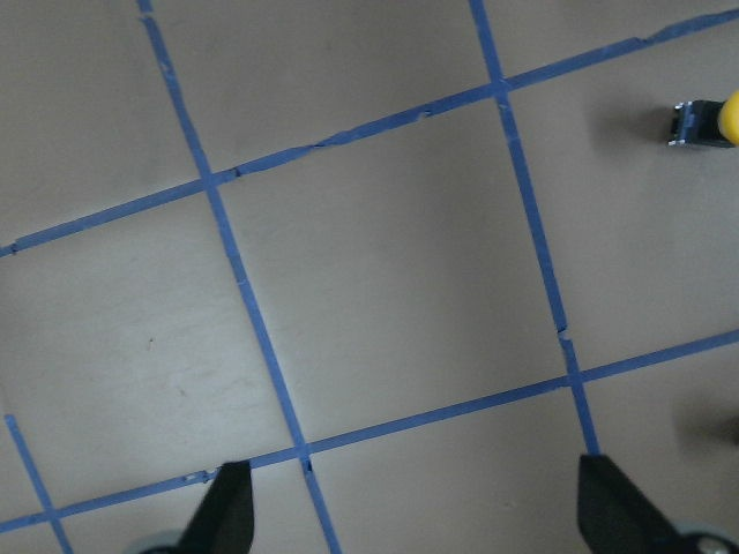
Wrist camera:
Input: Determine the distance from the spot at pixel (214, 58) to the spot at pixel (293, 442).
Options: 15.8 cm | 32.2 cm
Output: 32.2 cm
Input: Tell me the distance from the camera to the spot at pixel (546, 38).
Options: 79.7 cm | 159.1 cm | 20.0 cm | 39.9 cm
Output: 39.9 cm
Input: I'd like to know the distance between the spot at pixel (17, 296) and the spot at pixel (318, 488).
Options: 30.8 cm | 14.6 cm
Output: 30.8 cm
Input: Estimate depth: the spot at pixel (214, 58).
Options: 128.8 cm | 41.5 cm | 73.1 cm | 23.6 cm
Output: 41.5 cm
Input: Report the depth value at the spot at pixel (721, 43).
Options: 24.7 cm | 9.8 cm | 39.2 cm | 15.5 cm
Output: 39.2 cm
